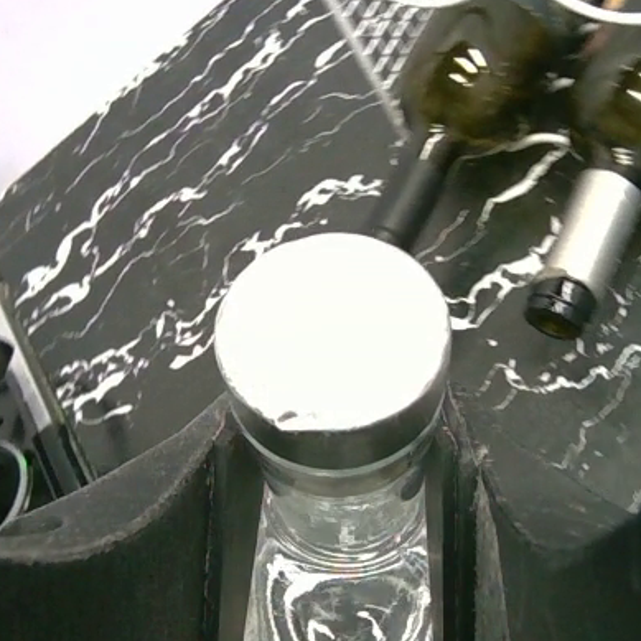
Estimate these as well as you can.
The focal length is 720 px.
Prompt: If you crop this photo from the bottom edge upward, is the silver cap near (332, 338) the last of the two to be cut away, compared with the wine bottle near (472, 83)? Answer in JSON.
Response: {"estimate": "no"}

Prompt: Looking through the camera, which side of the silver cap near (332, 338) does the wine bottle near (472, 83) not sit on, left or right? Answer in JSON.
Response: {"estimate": "left"}

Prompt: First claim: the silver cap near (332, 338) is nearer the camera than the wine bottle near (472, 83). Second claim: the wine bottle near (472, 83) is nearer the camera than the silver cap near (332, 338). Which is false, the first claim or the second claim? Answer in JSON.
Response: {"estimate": "the second claim"}

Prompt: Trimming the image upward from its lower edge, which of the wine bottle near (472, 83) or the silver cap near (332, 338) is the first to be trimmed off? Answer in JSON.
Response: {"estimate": "the silver cap"}

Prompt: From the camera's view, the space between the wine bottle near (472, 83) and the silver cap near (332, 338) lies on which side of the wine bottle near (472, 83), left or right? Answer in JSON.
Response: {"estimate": "left"}

